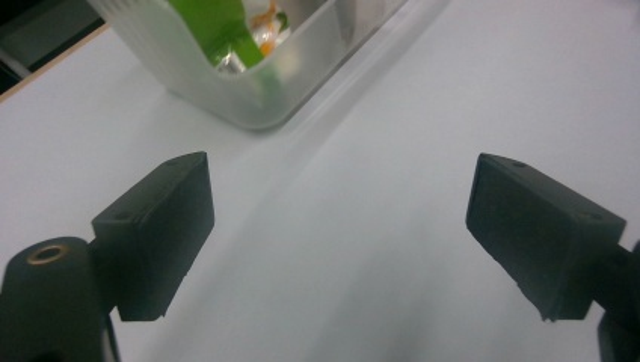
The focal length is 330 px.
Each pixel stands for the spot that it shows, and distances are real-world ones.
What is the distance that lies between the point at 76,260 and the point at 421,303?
12.1 cm

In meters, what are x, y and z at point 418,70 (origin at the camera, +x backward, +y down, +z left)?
(-0.215, -0.073, -0.066)

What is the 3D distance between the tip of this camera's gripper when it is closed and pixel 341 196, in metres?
0.060

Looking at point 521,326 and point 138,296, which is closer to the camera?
point 138,296

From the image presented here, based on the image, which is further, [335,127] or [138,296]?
[335,127]

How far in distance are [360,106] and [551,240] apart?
151 millimetres

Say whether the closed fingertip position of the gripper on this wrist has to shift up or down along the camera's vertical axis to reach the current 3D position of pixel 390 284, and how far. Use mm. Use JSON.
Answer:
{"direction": "down", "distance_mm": 39}

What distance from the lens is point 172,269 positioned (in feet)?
0.255

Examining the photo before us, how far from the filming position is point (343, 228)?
0.162 metres

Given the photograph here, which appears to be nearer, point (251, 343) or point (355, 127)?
point (251, 343)

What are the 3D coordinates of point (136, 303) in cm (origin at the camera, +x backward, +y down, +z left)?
(-7.0, 2.7, 3.9)

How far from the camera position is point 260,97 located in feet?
0.601

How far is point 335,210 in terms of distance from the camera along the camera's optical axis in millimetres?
168

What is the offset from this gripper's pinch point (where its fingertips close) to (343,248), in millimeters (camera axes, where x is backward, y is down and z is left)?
(-43, 26, -1)

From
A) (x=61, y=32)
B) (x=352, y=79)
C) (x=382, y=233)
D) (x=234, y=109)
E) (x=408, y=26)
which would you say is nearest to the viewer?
(x=382, y=233)

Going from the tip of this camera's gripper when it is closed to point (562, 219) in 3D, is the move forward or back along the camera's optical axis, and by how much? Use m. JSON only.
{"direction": "back", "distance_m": 0.044}

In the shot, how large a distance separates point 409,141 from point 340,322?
0.340ft

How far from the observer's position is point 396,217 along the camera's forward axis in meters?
0.160

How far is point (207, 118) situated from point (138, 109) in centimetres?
6.7

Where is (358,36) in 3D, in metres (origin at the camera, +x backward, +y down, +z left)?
(-0.223, -0.098, -0.027)

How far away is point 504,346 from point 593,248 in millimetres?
76

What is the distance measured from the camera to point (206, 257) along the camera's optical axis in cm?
16.7

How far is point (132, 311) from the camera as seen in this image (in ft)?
0.231

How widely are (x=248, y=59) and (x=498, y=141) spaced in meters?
0.145

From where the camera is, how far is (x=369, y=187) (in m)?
0.172

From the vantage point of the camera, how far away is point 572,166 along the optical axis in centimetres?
15.7

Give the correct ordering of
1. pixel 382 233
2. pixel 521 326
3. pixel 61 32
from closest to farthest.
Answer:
pixel 521 326 → pixel 382 233 → pixel 61 32
